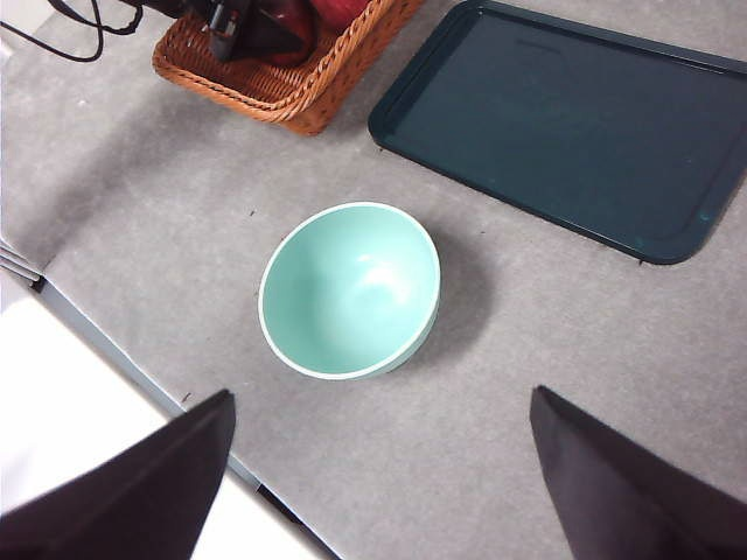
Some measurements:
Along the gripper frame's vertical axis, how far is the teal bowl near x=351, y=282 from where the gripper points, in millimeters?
The up/down move of the end effector in its own frame that lines it up with the teal bowl near x=351, y=282 is 71 mm down.
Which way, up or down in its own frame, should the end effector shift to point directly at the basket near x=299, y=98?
In the gripper's own frame, pointing straight at the basket near x=299, y=98 requires the gripper to move up.
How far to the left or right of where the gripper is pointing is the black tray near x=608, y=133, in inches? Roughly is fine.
Roughly 6 in to the right for the black tray near x=608, y=133.
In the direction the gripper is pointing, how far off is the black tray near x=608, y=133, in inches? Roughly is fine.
11 in in the pointing direction.
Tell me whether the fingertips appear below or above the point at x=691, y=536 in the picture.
In the picture, the fingertips are above the point at x=691, y=536.
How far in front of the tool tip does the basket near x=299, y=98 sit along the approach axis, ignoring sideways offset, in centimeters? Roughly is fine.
Close to 32 cm.
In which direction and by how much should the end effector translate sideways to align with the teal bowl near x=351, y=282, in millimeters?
Best guess: 23 mm to the left.
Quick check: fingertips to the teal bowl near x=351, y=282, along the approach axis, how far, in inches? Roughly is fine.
Still 10 in.
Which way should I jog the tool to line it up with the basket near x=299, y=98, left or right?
Left!
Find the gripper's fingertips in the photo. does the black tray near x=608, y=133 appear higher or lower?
In the photo, the black tray near x=608, y=133 appears higher than the gripper's fingertips.
